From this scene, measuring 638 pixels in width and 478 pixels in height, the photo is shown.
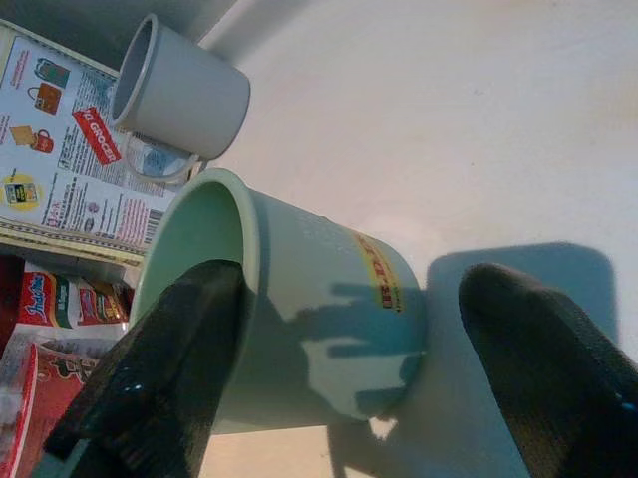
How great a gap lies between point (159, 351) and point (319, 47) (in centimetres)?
24.1

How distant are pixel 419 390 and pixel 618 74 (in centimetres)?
12.0

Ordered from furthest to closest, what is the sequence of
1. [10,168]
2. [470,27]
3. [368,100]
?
[10,168] > [368,100] > [470,27]

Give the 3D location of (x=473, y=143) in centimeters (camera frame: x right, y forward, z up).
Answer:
(5.7, 15.2, 3.6)

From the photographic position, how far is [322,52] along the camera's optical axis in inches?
9.99

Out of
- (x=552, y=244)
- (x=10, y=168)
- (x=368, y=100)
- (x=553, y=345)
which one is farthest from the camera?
(x=10, y=168)

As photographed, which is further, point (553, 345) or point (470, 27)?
point (470, 27)

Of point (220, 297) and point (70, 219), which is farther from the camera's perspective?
point (70, 219)

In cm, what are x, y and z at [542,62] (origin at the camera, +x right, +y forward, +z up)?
(7.7, 13.9, 6.2)

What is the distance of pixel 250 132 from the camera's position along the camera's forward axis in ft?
0.996

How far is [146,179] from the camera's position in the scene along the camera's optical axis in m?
0.340

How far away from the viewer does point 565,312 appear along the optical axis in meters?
0.070

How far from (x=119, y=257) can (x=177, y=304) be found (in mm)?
308

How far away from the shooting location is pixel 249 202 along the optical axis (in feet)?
0.369

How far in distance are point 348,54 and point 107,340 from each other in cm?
32.1

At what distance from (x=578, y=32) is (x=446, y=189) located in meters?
0.067

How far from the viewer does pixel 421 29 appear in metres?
0.190

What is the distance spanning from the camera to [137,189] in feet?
1.104

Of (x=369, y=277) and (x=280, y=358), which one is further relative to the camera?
(x=369, y=277)

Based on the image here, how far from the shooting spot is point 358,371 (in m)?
0.128

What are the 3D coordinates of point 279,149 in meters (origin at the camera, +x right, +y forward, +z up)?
(-0.028, 0.265, 0.059)

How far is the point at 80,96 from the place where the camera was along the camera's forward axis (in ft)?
1.013

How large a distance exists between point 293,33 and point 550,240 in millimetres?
241
